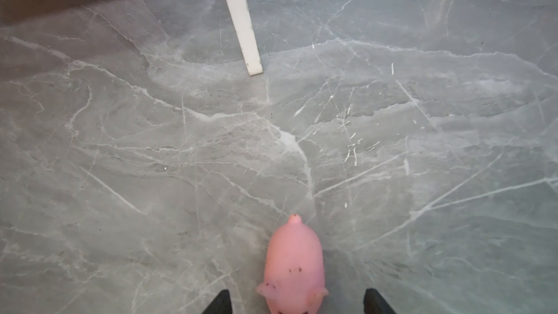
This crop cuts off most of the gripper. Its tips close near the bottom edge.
approach-axis distance from the gripper tips to the pink pig at (293, 276): 1.0 cm
the pink pig at (293, 276) lateral position vs fingertips: Left: 0.1 cm
